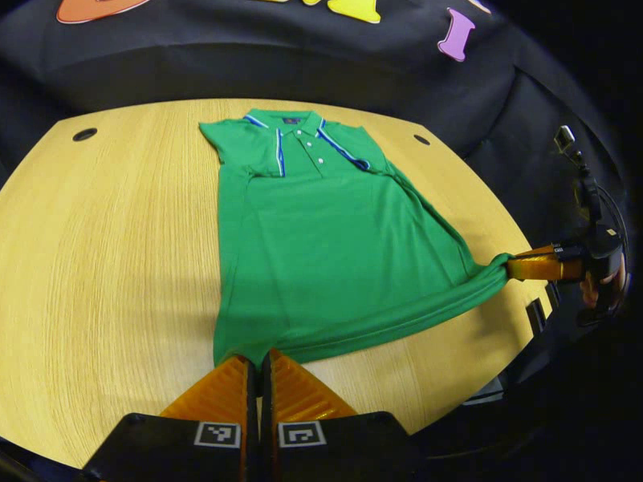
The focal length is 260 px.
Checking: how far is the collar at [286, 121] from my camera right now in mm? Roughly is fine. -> About 469 mm.
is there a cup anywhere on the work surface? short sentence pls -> No, there's no cup on it.
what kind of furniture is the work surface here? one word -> Table
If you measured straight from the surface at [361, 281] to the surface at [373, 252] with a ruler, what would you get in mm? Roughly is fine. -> About 48 mm.
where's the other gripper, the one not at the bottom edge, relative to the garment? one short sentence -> It's at the right side of the garment, holding its bottom corner.
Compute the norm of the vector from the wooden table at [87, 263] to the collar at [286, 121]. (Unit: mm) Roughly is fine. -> About 454 mm.
